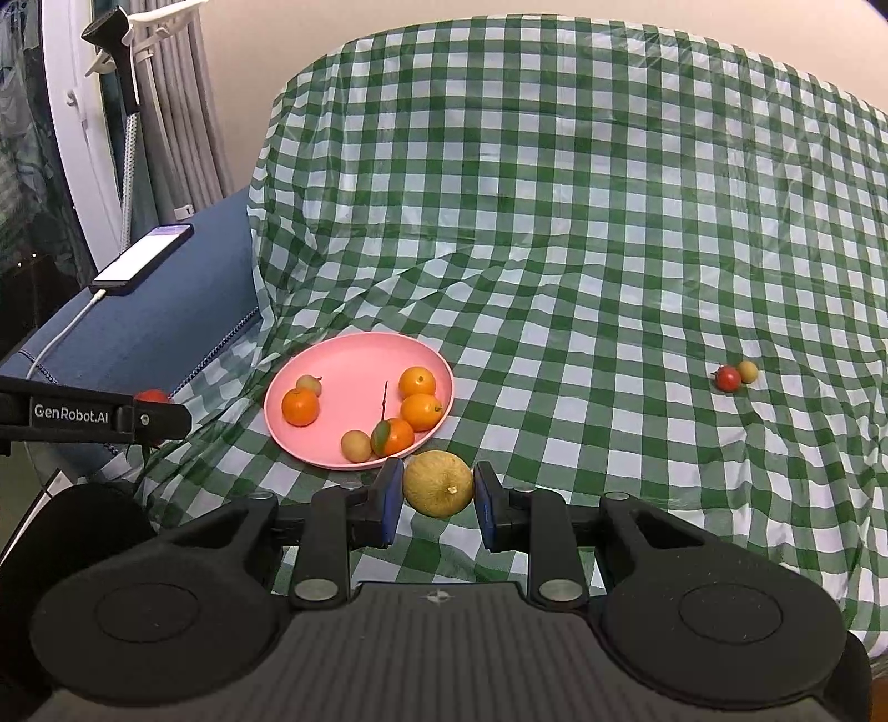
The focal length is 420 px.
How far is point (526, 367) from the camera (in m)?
0.48
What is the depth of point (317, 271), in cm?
64.0
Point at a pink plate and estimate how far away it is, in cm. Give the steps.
Location: (356, 361)
Edges: (269, 434), (448, 366)
Span in pixels = √((448 − 269)² + (434 − 366)²) = 191 px
True span ≈ 20.0 cm
Distance from the camera = focal length × true span ÷ span in pixels = 420 × 20.0 ÷ 191 = 44.0 cm
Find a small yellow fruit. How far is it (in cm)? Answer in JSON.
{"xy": [747, 371], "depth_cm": 41.5}
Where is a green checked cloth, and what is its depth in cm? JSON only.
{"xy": [583, 234], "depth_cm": 61.3}
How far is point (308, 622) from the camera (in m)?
0.05
